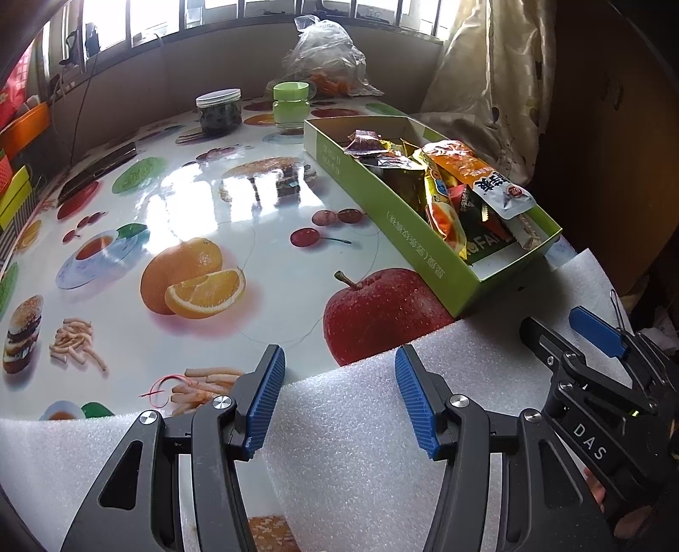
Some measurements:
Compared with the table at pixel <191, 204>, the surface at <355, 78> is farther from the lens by 197 mm.
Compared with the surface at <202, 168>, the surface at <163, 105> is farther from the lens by 159 mm.
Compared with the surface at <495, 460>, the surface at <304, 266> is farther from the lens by 71 mm.
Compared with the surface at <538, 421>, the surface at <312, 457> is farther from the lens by 38 mm.
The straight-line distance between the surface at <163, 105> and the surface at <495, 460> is 779 mm.
